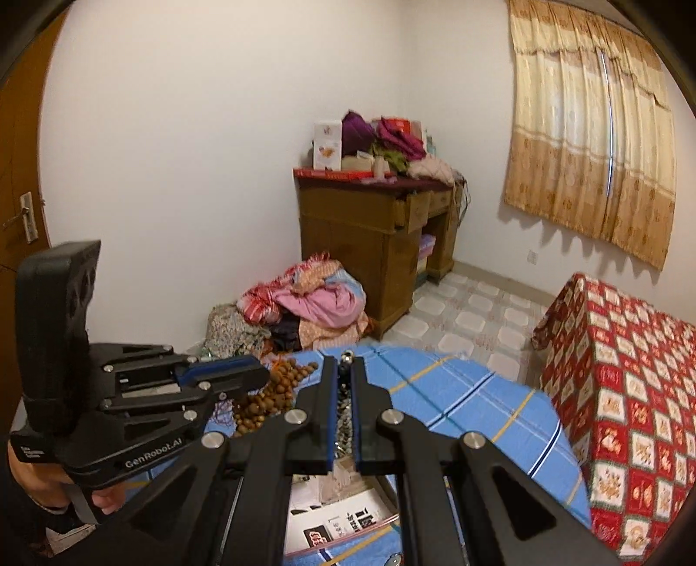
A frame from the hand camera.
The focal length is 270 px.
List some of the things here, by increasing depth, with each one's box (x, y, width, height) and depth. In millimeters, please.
1. wooden desk: [298, 179, 163, 160]; 1151 mm
2. white box: [313, 121, 29, 50]; 1154 mm
3. purple cloth: [342, 111, 34, 46]; 1156 mm
4. purple cloth: [272, 284, 93, 44]; 1192 mm
5. pile of clothes: [204, 253, 165, 105]; 1197 mm
6. red flat box: [293, 168, 80, 13]; 1245 mm
7. purple cloth: [377, 118, 49, 43]; 1256 mm

